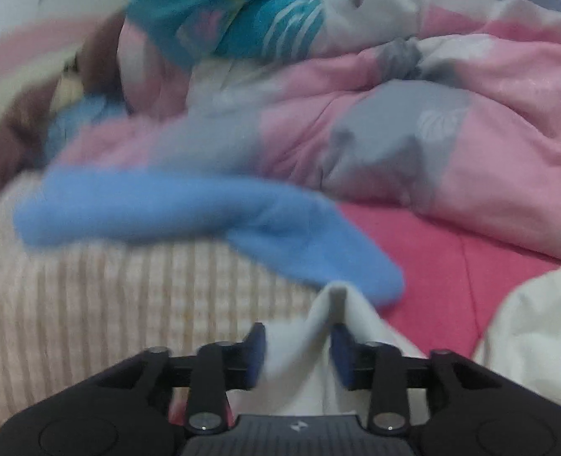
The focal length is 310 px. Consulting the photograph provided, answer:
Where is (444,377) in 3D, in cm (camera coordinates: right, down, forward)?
(4.6, 4.1, 7.3)

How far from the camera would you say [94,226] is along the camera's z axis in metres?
0.171

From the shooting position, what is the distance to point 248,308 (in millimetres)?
181

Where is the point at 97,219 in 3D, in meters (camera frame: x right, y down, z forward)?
(-0.115, -0.008, 0.174)

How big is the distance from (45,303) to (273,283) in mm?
139

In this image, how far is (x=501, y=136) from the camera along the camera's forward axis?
0.248 meters

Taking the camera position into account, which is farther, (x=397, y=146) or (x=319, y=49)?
(x=319, y=49)

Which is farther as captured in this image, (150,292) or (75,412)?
(150,292)

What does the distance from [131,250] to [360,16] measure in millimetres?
370

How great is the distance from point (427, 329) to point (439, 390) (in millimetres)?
154

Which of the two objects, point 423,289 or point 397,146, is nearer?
point 423,289

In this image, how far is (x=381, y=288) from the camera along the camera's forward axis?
8.11 inches

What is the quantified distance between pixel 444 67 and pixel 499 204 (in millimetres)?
182

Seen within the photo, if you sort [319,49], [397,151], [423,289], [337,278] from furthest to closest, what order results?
[319,49], [397,151], [423,289], [337,278]

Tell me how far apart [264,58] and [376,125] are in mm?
212

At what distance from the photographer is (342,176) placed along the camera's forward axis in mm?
309

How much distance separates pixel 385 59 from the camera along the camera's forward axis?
1.114 feet

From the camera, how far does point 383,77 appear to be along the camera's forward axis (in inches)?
13.59

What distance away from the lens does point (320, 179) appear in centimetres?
33.7

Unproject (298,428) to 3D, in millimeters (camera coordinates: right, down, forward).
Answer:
(3, 42, 57)

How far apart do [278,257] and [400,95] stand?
0.822 feet

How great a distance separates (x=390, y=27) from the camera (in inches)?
12.70

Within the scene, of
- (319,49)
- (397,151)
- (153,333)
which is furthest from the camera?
(319,49)
